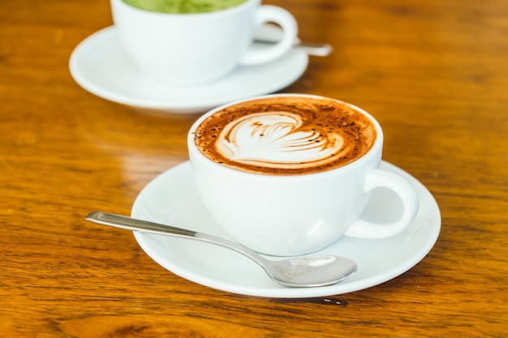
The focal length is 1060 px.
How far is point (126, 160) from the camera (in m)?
0.645
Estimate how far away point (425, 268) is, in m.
0.531
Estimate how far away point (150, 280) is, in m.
0.522
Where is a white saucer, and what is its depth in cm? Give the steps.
Pixel: (244, 271)
Edges: (135, 235), (429, 247)
Size in the image = sqrt((429 - 135)^2 + (247 - 235)^2) = 294 px
Actual size ≈ 14.7 cm
Depth = focal length * actual size / size in the image = 1060 * 14.7 / 294 = 53.0 cm
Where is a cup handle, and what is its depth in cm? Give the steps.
Pixel: (402, 193)
Edges: (368, 237), (403, 178)
Size in the image = sqrt((403 - 368)^2 + (237 - 178)^2) = 69 px
Actual size ≈ 3.4 cm
Depth = focal length * actual size / size in the image = 1060 * 3.4 / 69 = 52.2 cm
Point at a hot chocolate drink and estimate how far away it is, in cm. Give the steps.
Pixel: (286, 134)
Edges: (194, 138), (376, 133)
Size in the image = sqrt((376 - 194)^2 + (138 - 133)^2) = 182 px
Actual size ≈ 9.4 cm
Depth = focal length * actual size / size in the image = 1060 * 9.4 / 182 = 54.7 cm
